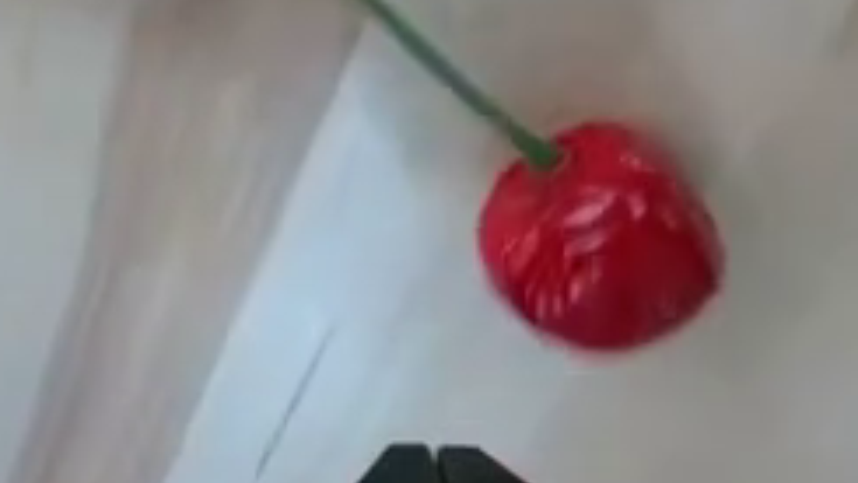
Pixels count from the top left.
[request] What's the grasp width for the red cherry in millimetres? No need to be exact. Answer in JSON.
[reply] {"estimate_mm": 22}
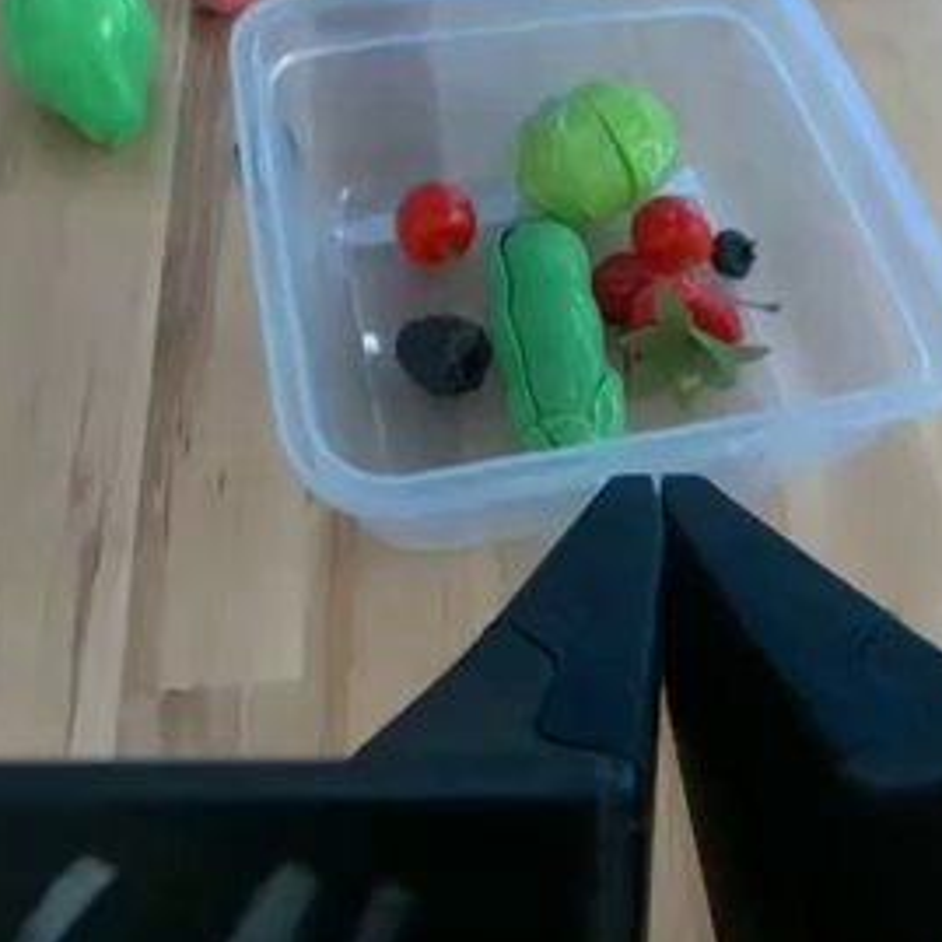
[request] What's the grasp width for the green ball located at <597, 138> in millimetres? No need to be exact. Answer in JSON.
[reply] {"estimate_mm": 52}
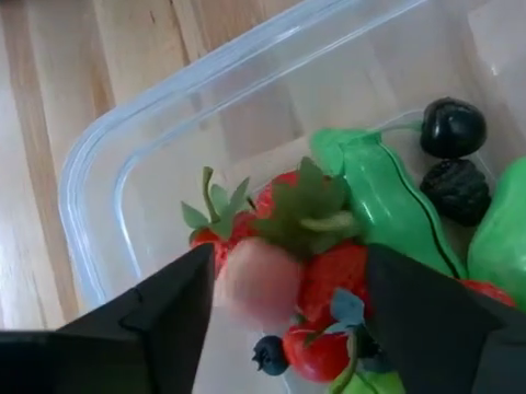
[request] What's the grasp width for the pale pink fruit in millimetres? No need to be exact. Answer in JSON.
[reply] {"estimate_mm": 27}
